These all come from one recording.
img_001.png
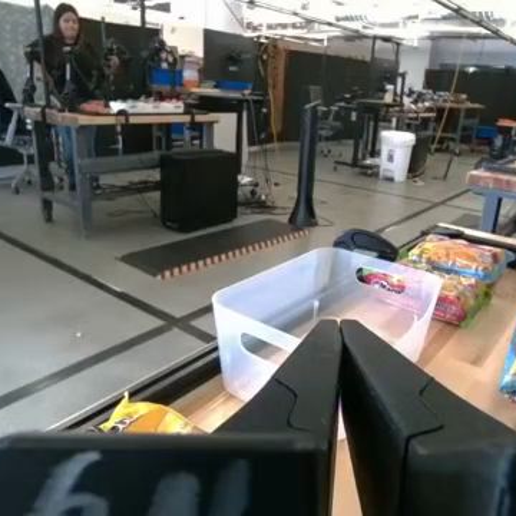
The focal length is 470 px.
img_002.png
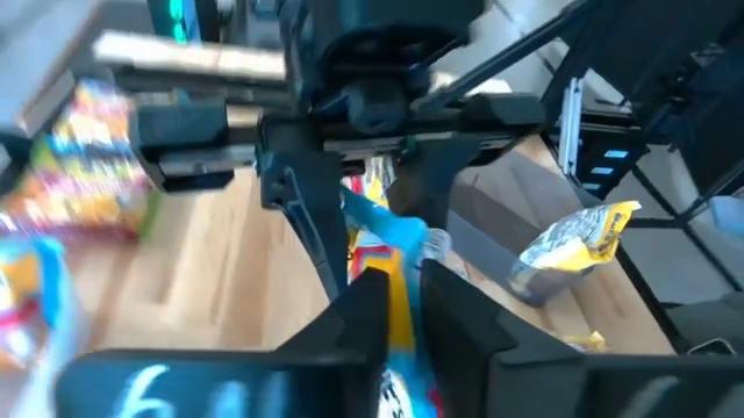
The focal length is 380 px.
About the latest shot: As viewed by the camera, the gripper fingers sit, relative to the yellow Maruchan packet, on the left.
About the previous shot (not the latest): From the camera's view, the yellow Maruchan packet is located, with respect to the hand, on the left.
